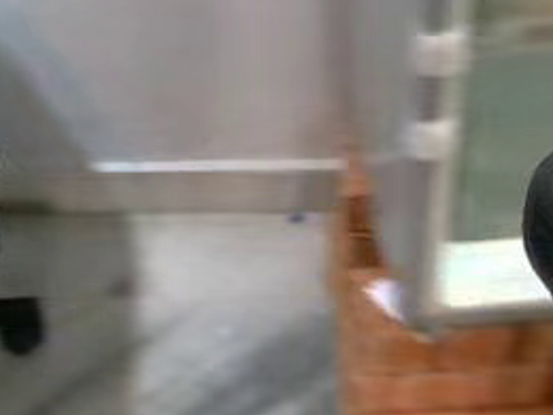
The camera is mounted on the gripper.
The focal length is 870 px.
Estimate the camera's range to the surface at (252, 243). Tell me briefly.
The surface at (252, 243) sits about 118.8 cm away.

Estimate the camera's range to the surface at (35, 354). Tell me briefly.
The surface at (35, 354) sits about 105.3 cm away.

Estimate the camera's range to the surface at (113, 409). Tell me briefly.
The surface at (113, 409) sits about 99.4 cm away.

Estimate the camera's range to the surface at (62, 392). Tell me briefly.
The surface at (62, 392) sits about 101.2 cm away.

